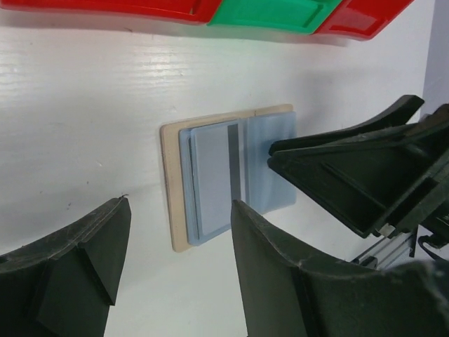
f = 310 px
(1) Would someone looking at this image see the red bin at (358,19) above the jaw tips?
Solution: Yes.
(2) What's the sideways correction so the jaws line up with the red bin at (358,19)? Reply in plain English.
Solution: About 6.6in right, I think.
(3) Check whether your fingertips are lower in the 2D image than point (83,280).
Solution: No.
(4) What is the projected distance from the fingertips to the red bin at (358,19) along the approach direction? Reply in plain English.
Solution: 8.6in along the approach axis.
